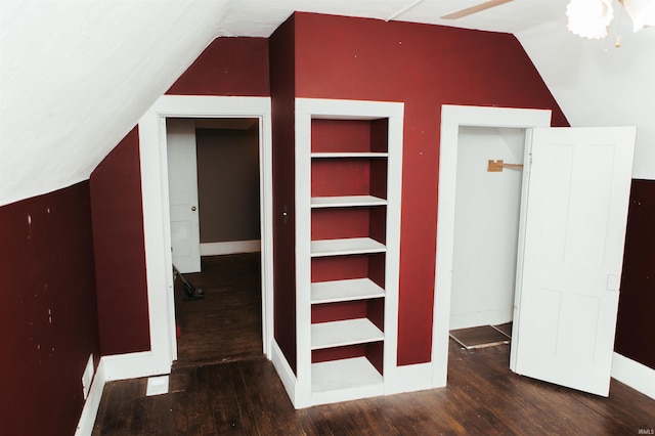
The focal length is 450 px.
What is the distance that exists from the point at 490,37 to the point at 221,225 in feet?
16.8

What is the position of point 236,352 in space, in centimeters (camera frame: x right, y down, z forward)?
(-78, 115, 387)

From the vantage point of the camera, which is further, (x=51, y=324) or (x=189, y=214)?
(x=189, y=214)

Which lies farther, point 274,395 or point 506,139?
point 506,139

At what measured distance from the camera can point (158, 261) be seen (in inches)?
135

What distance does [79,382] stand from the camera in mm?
2633

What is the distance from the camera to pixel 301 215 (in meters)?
2.95

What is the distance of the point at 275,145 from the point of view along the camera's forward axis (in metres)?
3.43

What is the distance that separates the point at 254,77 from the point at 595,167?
2.56m

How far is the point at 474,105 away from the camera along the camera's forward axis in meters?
3.28

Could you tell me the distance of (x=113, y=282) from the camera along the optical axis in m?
3.35

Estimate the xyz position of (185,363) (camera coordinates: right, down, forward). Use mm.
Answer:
(-1149, 1182, 3660)

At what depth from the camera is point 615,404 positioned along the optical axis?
3.16 metres

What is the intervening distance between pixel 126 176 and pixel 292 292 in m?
1.47

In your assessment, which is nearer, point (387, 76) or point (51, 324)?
point (51, 324)

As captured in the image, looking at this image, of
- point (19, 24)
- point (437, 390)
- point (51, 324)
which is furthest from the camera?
point (437, 390)

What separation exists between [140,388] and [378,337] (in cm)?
178

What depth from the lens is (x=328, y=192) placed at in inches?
132

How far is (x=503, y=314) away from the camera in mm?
4492

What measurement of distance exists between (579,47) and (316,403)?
9.94 ft

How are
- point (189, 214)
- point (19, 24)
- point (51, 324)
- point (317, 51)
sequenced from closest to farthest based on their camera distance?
point (19, 24), point (51, 324), point (317, 51), point (189, 214)

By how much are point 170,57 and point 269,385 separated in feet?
7.74

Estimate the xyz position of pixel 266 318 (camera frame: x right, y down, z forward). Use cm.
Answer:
(-51, 84, 377)
